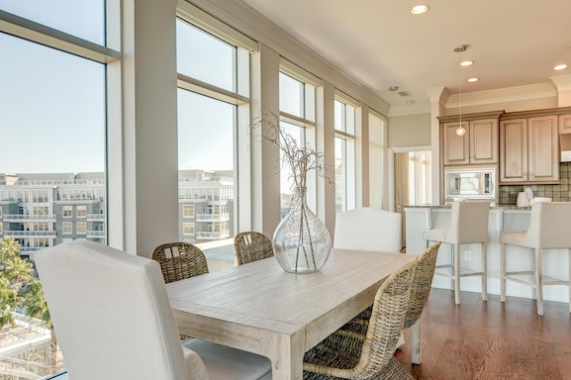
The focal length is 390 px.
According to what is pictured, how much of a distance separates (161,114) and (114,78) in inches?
15.2

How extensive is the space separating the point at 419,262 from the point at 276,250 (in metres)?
0.76

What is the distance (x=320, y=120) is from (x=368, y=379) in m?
3.76

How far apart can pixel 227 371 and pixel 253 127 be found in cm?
279

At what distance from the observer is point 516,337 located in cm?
296

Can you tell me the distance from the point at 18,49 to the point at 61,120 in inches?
17.2

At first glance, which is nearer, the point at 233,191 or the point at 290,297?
the point at 290,297

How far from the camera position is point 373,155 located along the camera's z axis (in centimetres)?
737

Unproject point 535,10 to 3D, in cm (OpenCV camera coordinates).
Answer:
(239, -172, 370)

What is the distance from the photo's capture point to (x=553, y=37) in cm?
435

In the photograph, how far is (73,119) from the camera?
250 centimetres

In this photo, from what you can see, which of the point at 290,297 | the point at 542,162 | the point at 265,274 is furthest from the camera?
the point at 542,162

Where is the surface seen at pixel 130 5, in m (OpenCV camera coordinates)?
(-1.06, -1.25, 2.65)

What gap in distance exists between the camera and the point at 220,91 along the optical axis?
11.5 feet

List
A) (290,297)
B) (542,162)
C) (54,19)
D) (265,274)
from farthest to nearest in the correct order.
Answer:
(542,162)
(54,19)
(265,274)
(290,297)

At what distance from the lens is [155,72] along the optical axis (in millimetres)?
2824

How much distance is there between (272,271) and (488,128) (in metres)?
5.45

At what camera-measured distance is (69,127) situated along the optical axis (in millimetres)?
2472

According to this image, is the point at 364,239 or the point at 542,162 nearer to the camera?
the point at 364,239

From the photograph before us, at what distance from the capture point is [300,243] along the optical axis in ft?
6.50

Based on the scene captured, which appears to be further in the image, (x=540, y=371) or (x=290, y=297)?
(x=540, y=371)

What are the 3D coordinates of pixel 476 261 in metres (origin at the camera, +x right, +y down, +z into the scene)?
(2.19, 0.82, 4.45)

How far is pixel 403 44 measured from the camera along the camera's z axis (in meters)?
4.58
